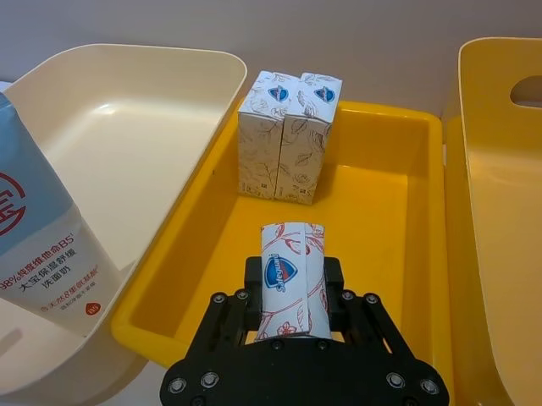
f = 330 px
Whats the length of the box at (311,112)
Somewhere around 0.111 m.

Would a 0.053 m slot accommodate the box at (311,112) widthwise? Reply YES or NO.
YES

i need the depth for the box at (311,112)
The camera is 0.240 m from the box at (311,112).

